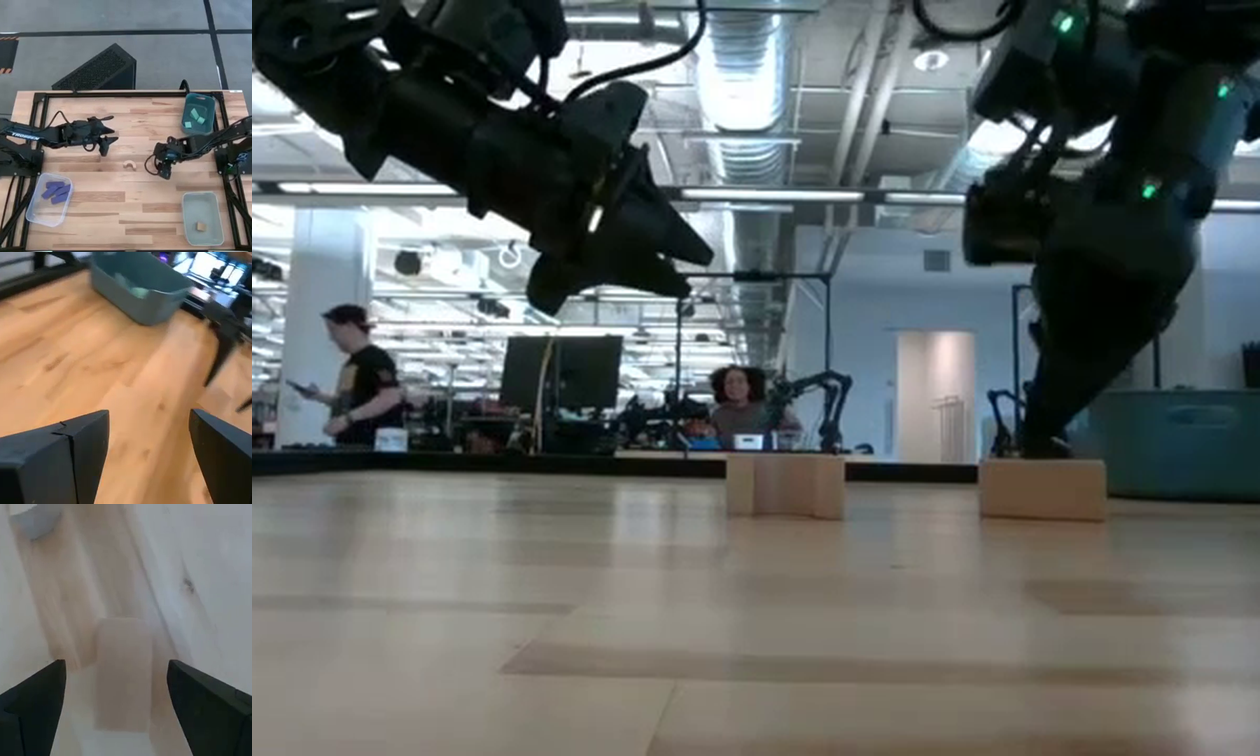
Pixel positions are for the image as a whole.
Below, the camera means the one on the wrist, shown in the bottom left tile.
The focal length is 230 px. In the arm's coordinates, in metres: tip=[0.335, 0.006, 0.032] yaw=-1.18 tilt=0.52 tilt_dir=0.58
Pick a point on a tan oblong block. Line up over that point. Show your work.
Tan oblong block: pixel (122, 674)
Where the gripper would land: (119, 669)
Gap right in the image ~ 0.002 m
Gap up in the image ~ -0.003 m
Image right, in the arm's axes = (cos(yaw), sin(yaw)) = (cos(-1.18), sin(-1.18)) = (0.381, -0.925)
Image up, in the arm's axes = (-sin(yaw), cos(yaw)) = (0.925, 0.381)
Move = gap right * image right + gap up * image up = 0.002 * (0.381, -0.925) + (-0.003) * (0.925, 0.381) = (-0.002, -0.003) m
Goal = tip + move = (0.335, 0.006) + (-0.002, -0.003) = (0.333, 0.003) m
Distance to move = sqrt((-0.002)**2 + (-0.003)**2) = 0.004 m
Lined up before moving (within 0.02 m)? 0.004 < 0.02, so yes
